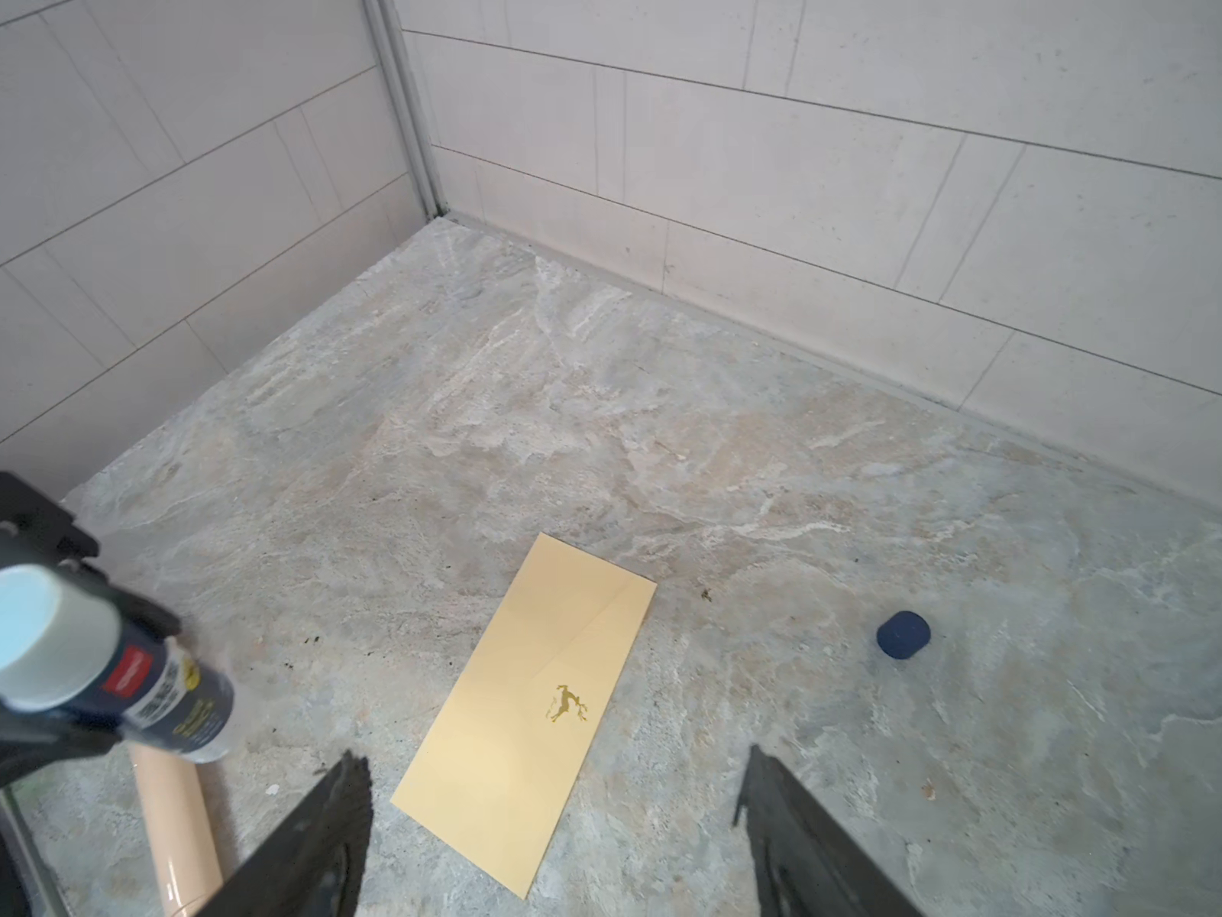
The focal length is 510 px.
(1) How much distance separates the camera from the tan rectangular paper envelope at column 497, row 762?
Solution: about 36.3 cm
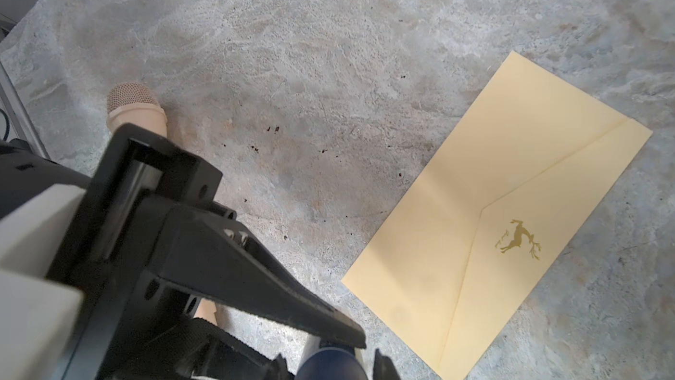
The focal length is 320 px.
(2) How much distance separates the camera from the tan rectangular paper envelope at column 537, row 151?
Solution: about 24.1 cm
